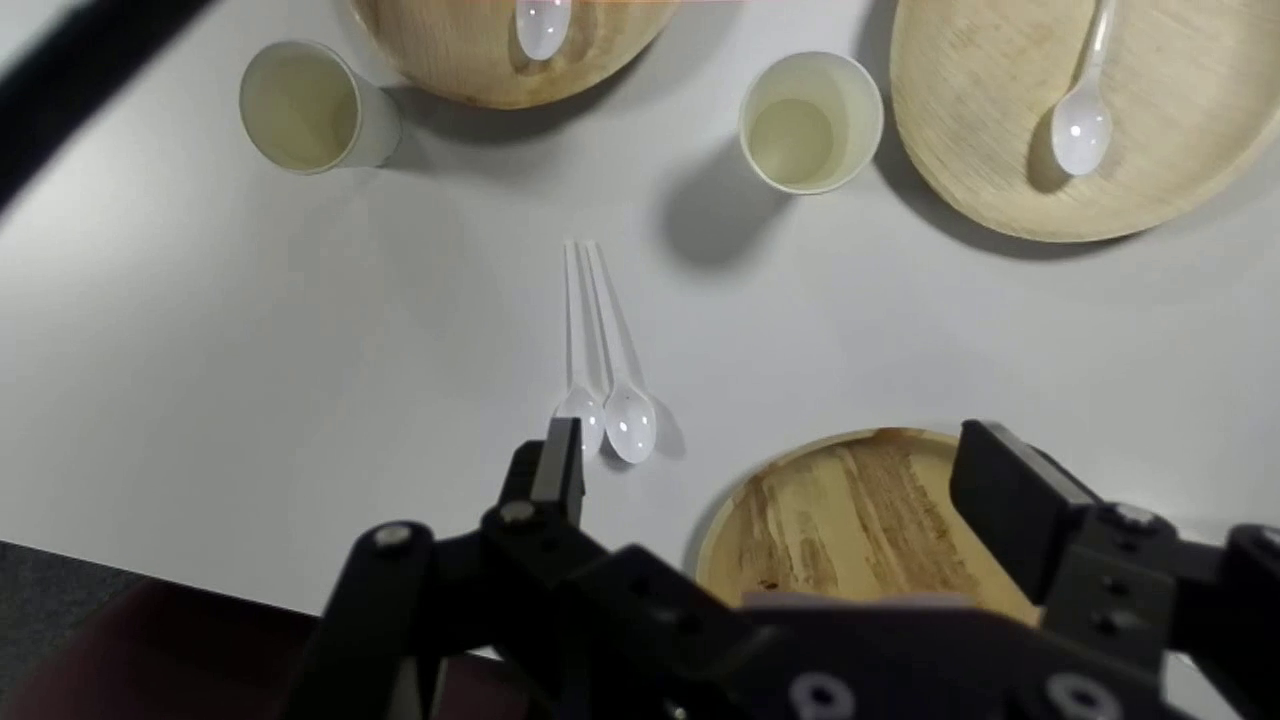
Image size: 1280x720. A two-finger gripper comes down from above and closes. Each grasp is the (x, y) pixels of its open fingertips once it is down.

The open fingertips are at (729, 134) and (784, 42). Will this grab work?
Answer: Yes

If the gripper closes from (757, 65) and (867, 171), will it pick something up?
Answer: Yes

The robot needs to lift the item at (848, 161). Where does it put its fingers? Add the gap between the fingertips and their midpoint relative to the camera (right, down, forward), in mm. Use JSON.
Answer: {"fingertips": [[761, 62], [862, 178]], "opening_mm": 90, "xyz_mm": [108, -140, 403]}

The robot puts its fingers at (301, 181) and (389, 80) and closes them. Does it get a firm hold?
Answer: Yes

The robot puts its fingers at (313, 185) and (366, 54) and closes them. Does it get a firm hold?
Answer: Yes

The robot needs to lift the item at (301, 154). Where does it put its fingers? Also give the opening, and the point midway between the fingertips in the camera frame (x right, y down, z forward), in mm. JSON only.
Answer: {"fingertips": [[313, 185], [338, 41]], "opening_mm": 90, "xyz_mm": [-193, -155, 436]}

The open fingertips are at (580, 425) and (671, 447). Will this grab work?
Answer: Yes

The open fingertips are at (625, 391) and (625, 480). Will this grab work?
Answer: No

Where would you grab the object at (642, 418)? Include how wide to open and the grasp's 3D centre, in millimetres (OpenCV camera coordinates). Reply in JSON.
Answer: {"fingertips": [[576, 429], [677, 441]], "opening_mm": 77, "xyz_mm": [-2, 57, 512]}

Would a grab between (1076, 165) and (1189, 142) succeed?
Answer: No

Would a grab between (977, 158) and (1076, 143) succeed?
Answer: No

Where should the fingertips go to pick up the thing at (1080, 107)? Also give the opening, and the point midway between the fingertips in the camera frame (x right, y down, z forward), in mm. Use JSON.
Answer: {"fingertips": [[1027, 133], [1128, 124]], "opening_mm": 61, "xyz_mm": [288, -148, 440]}

